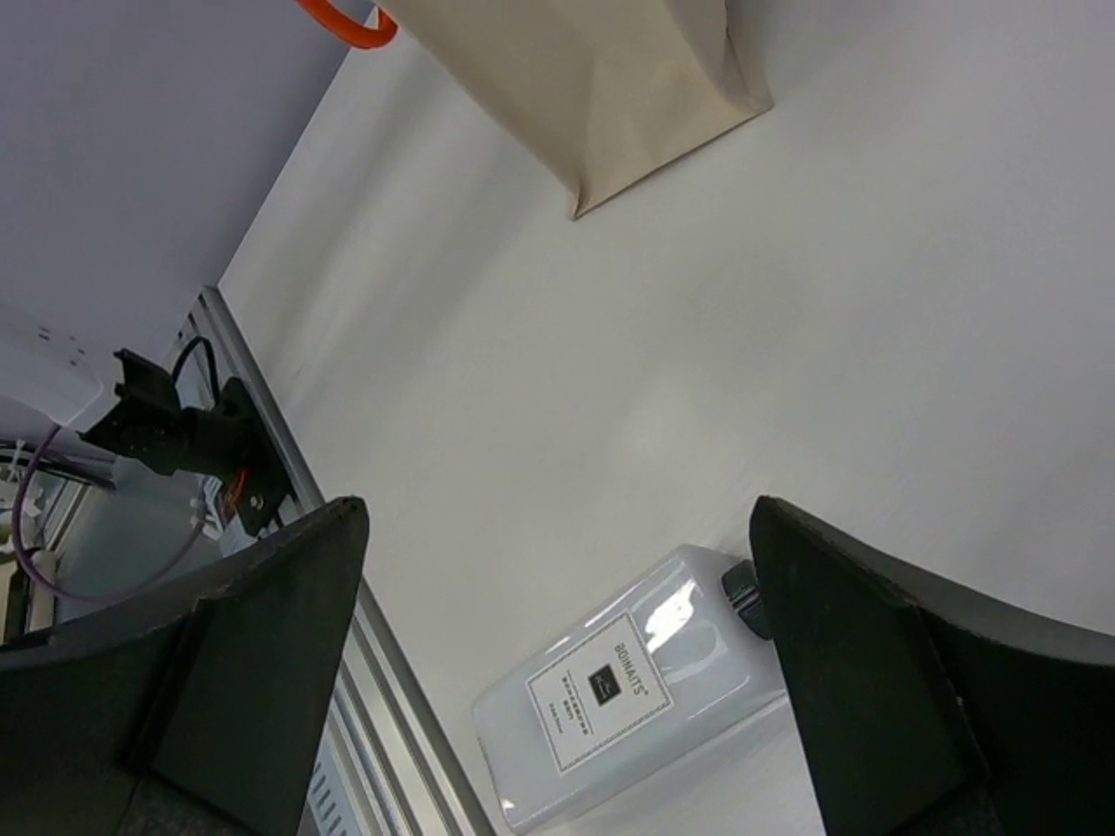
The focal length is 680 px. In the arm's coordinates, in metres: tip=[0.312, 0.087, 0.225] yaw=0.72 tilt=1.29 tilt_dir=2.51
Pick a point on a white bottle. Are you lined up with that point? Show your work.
White bottle: at (659, 669)
Going straight down, the gripper lands at: (841, 595)
Error right in the picture: about -0.073 m
Error up in the picture: about -0.032 m
Picture right, in the arm's axes = (cos(yaw), sin(yaw)) = (cos(0.72), sin(0.72)) = (0.752, 0.659)
Picture up, in the arm's axes = (-sin(yaw), cos(yaw)) = (-0.659, 0.752)
Move = error right * picture right + error up * picture up = -0.073 * (0.752, 0.659) + (-0.032) * (-0.659, 0.752) = (-0.034, -0.072) m
New position = tip + move = (0.312, 0.087) + (-0.034, -0.072) = (0.278, 0.015) m
Length of the move = sqrt((-0.034)^2 + (-0.072)^2) = 0.080 m
Lined up (within 0.02 m)? 0.080 >= 0.02, so no
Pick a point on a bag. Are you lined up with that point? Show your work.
Bag: at (610, 87)
Going straight down, the gripper lands at: (841, 595)
Error right in the picture: about -0.076 m
Error up in the picture: about 0.299 m
Picture right, in the arm's axes = (cos(yaw), sin(yaw)) = (cos(0.72), sin(0.72)) = (0.752, 0.659)
Picture up, in the arm's axes = (-sin(yaw), cos(yaw)) = (-0.659, 0.752)
Move = error right * picture right + error up * picture up = -0.076 * (0.752, 0.659) + 0.299 * (-0.659, 0.752) = (-0.254, 0.175) m
New position = tip + move = (0.312, 0.087) + (-0.254, 0.175) = (0.058, 0.262) m
Length of the move = sqrt((-0.254)^2 + 0.175^2) = 0.308 m
Lined up (within 0.02 m)? 0.308 >= 0.02, so no
